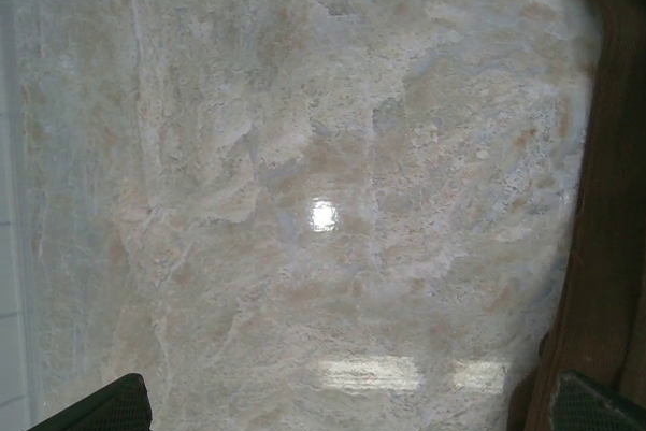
Question: How much farther forward along the approach axis is the brown cloth at <619, 330> than the fingertips?
A) 15.8 cm
B) 6.0 cm
C) 3.7 cm
D) 9.7 cm
Answer: D

Question: Do we move right or left to line up with the brown cloth at <619, 330>?
A) right
B) left
Answer: A

